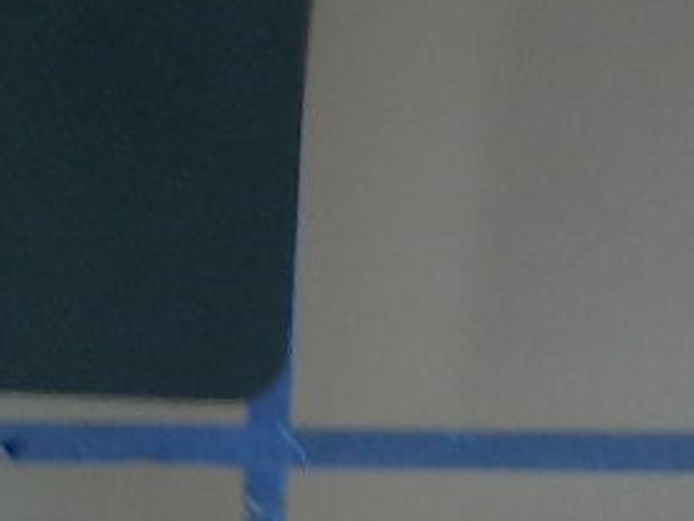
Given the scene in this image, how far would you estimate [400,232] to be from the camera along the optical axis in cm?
26.1

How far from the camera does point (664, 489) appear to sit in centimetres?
27.9

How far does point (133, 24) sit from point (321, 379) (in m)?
0.087

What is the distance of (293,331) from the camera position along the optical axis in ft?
0.859

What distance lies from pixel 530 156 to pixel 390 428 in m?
0.067

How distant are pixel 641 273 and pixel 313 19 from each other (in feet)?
0.299

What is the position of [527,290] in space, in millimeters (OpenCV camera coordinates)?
(40, 7, 267)

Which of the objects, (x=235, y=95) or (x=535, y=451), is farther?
(x=535, y=451)

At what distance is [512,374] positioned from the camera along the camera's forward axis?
270 millimetres

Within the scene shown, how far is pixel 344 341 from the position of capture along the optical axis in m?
0.264

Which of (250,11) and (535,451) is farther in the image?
(535,451)

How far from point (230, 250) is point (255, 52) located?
0.042 m

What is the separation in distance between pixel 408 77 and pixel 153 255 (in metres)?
0.066

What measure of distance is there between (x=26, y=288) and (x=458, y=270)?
95mm

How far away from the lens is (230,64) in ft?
0.820

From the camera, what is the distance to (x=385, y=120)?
257 millimetres

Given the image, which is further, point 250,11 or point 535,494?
point 535,494

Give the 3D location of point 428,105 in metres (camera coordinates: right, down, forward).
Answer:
(0.017, -0.033, 0.257)

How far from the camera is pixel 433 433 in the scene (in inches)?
10.64

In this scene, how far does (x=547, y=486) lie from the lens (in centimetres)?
27.6

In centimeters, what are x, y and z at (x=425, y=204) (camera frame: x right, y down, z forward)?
(1.7, -1.2, 26.1)
